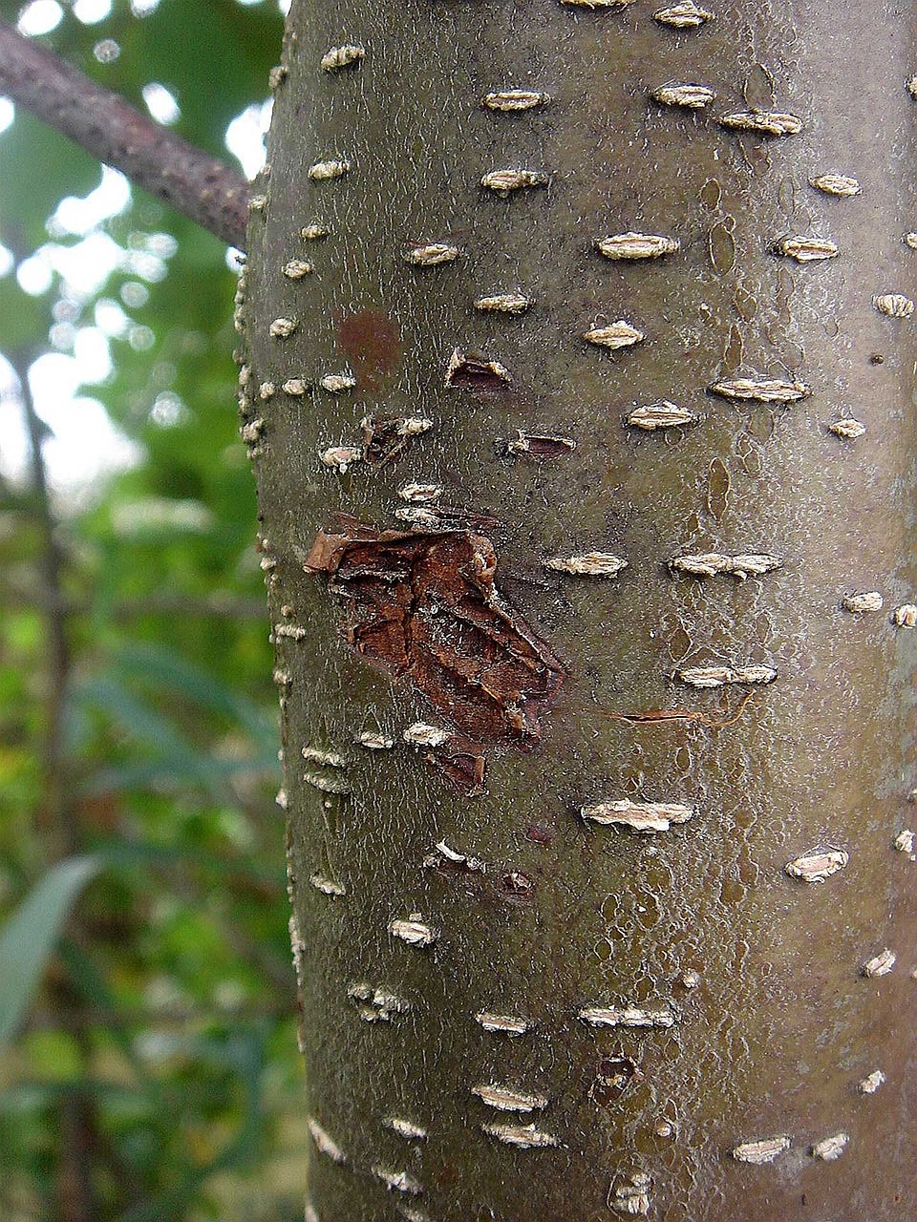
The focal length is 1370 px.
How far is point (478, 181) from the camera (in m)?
0.132
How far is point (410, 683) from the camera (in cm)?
14.1
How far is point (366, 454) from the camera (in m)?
0.139
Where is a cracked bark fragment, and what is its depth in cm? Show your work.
Pixel: (441, 629)
Edge pixels: (324, 532), (537, 737)
Size in the image = sqrt((537 - 324)**2 + (737 - 532)**2) = 296 px
Physical size ~ 3.0 cm
Distance = focal length * physical size / size in the image = 1370 * 3.0 / 296 = 13.9 cm
